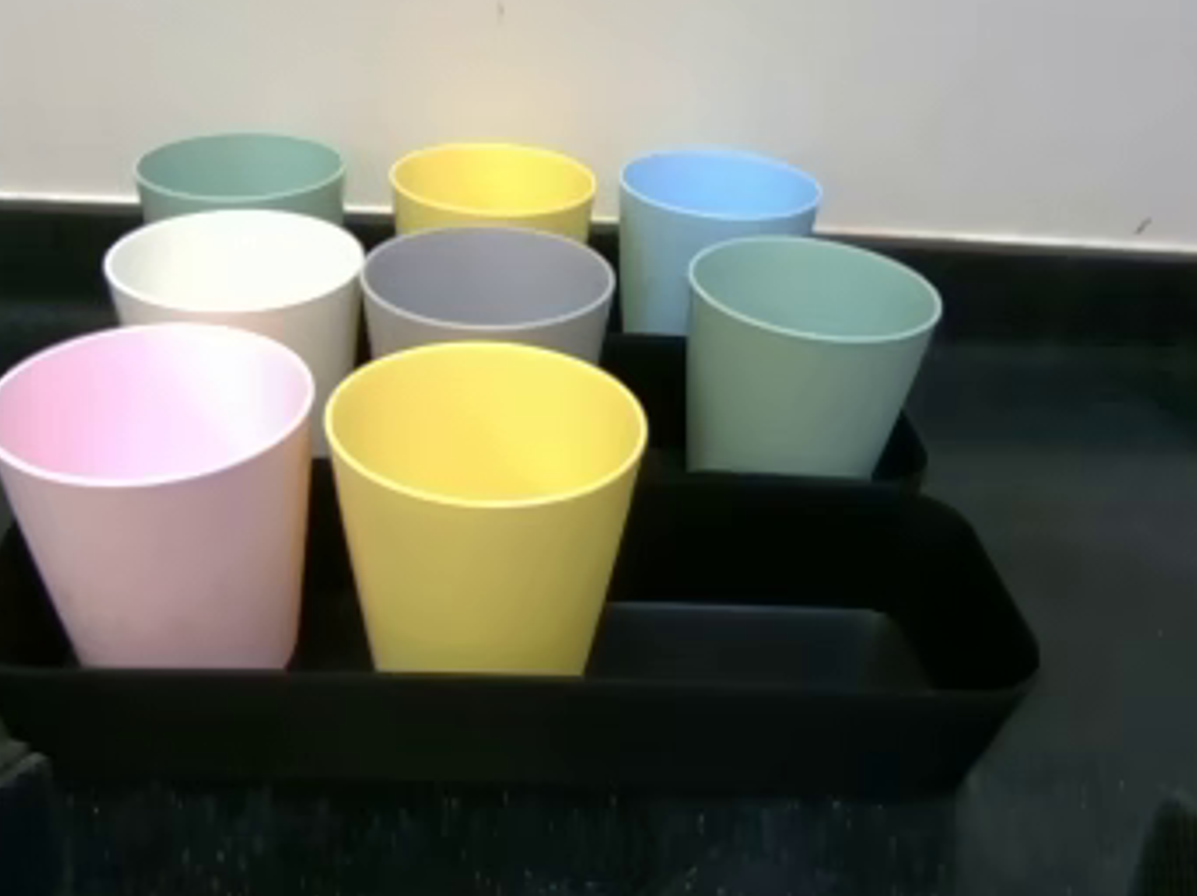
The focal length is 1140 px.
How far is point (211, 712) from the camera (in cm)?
26.2
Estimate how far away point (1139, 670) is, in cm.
33.1
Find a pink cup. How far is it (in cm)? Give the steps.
Position in the image: (155, 502)
Endpoints: (8, 497), (306, 497)
Apparent size = 306 − 8 = 298 px
Real size ≈ 6.6 cm
Depth = focal length × real size ÷ apparent size = 1140 × 6.6 ÷ 298 = 25.2 cm
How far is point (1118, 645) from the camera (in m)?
0.339
